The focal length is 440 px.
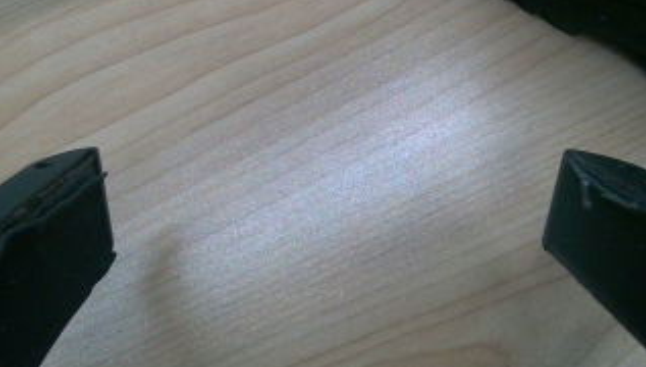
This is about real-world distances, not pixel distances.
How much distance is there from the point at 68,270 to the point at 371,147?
79mm

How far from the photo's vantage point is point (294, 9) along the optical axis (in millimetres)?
138

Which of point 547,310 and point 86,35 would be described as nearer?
point 547,310

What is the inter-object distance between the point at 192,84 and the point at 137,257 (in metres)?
0.052

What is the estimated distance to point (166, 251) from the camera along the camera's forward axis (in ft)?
0.363

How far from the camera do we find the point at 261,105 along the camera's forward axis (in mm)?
126

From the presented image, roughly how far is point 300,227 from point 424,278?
33 mm

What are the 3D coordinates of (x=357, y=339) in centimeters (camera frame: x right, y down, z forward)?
(0.8, 3.6, 10.5)

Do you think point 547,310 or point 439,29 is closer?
point 547,310

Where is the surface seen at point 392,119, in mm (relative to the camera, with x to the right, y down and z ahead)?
(19, -18, 125)

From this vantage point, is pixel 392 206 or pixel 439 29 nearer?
pixel 392 206

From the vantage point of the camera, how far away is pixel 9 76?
0.128 meters

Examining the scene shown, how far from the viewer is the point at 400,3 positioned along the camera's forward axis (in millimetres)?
140

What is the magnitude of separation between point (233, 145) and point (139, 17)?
56mm

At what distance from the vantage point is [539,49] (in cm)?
13.4

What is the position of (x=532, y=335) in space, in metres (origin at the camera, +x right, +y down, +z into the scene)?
(0.048, 0.035, 0.106)

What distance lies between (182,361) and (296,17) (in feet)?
0.338

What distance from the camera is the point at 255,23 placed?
136 millimetres

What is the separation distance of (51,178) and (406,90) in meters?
0.093

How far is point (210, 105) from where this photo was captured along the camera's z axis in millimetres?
126

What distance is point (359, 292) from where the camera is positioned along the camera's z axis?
0.355 ft
